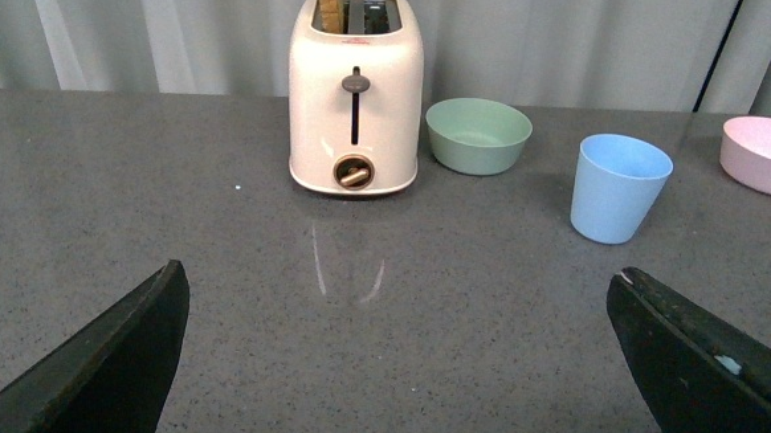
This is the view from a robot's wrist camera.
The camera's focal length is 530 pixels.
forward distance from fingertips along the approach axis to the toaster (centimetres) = 35.5
